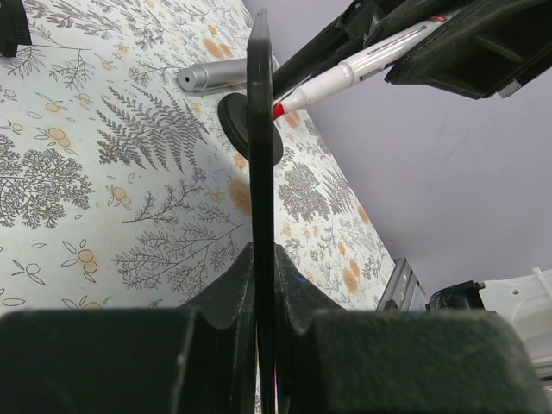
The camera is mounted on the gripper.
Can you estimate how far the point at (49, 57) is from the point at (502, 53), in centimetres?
It's about 31.3 centimetres.

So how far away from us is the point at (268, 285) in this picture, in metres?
0.094 metres.

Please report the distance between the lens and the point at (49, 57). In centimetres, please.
Close to 27.2 centimetres.

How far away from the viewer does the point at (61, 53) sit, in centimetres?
28.3 centimetres or so.

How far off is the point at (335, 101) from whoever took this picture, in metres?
I'd say 0.733 metres.

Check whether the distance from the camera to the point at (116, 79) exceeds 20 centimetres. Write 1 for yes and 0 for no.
1

